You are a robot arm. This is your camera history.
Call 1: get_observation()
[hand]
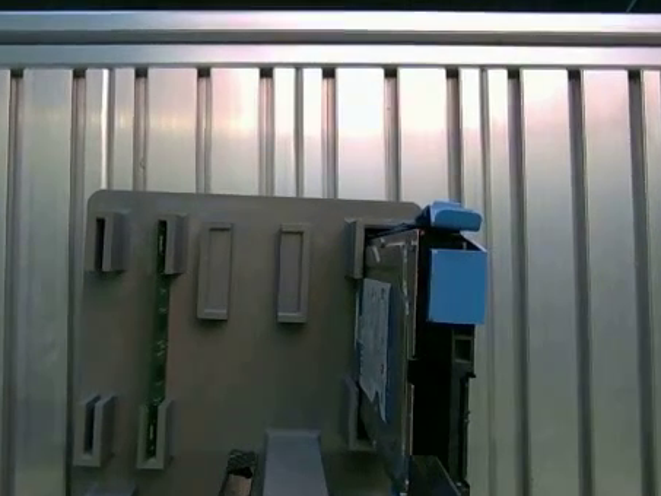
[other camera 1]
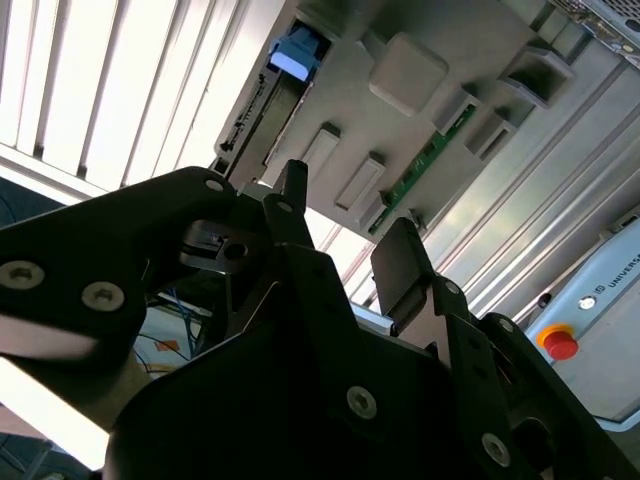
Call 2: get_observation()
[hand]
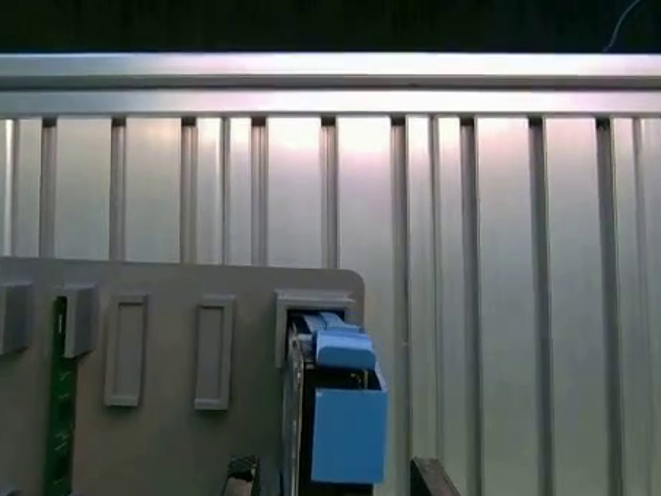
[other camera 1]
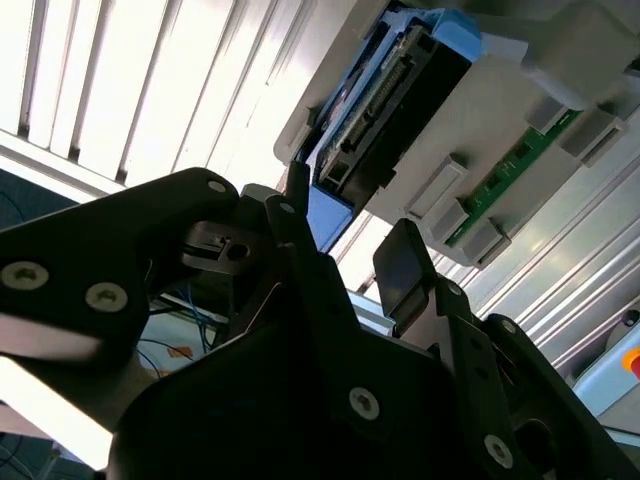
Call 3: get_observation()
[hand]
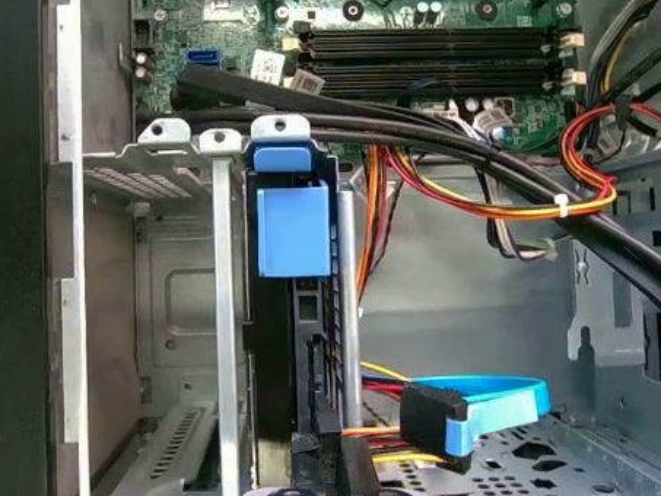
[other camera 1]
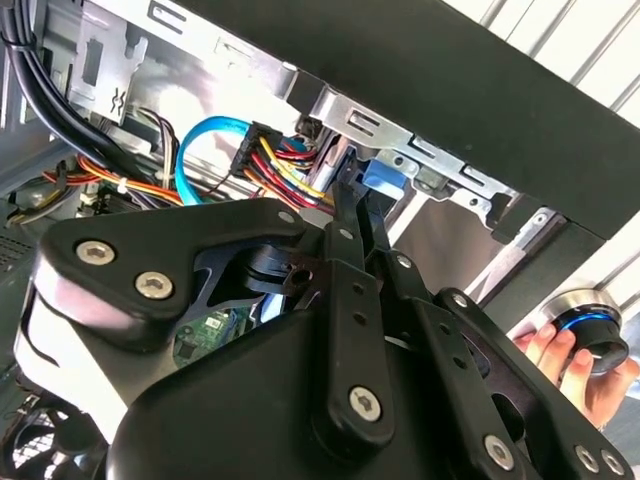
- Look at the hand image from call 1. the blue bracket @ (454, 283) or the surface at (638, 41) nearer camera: The blue bracket @ (454, 283)
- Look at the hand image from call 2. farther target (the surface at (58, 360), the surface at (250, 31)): The surface at (250, 31)
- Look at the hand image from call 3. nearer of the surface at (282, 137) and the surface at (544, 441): The surface at (282, 137)
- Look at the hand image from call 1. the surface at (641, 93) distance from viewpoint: 38 centimeters
